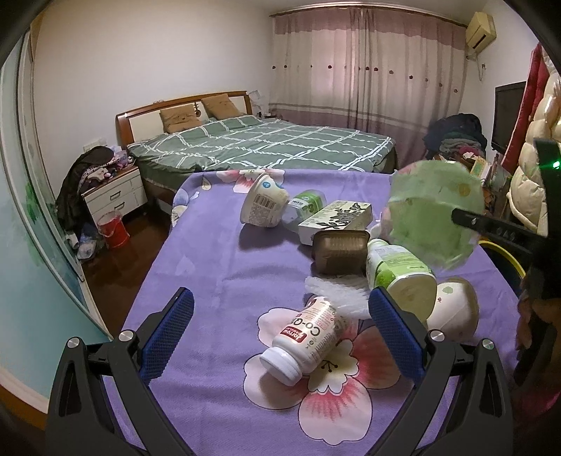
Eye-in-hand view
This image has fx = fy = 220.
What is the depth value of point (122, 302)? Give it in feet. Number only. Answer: 3.4
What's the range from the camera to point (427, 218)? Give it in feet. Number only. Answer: 0.7
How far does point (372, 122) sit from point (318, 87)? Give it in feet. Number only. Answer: 3.2
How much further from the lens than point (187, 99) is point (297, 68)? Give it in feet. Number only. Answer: 2.1
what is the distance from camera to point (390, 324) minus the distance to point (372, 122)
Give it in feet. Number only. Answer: -8.0
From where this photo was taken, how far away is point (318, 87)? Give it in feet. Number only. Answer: 8.8
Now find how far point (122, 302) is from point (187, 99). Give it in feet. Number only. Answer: 7.3
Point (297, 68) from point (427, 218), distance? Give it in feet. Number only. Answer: 11.6
